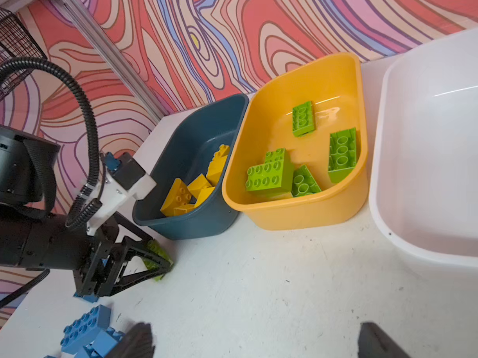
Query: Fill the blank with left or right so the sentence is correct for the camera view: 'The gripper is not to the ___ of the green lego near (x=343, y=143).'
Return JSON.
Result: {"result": "right"}
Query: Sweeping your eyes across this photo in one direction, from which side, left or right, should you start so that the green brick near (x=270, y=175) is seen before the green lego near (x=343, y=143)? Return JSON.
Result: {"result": "left"}
